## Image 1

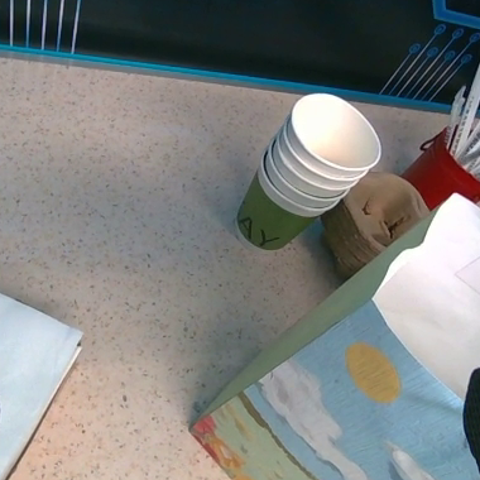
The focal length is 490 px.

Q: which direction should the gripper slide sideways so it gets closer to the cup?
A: Right
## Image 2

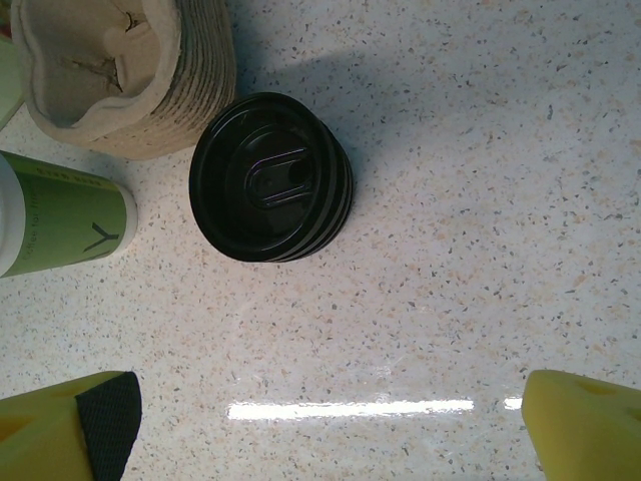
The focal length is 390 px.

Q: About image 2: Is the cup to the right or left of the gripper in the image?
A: Left
